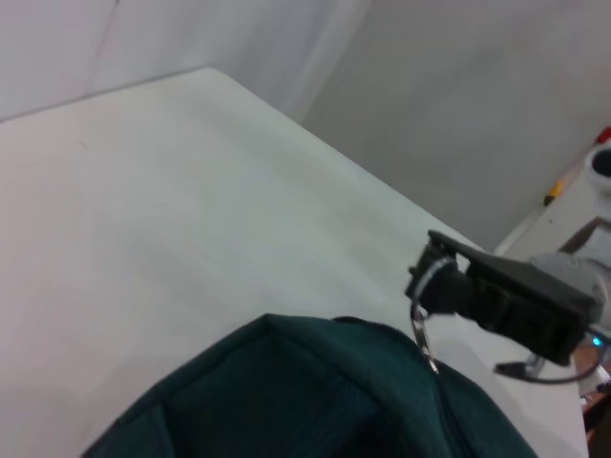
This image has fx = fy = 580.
the spot at <131, 74> range from camera (millimetres) = 600
deeper of the spot at <501, 50> and the spot at <40, 353> = spot at <501, 50>
camera-to-spot at <265, 280> distance (millimetres) = 493
depth to the spot at <387, 245> (millimetres) = 651
range to the spot at <347, 251> (millimetres) = 600
3D distance between the spot at <32, 278> and the spot at <40, 353> (millimetres) = 59
the spot at <32, 278> distance from viewpoint (millimetres) = 373
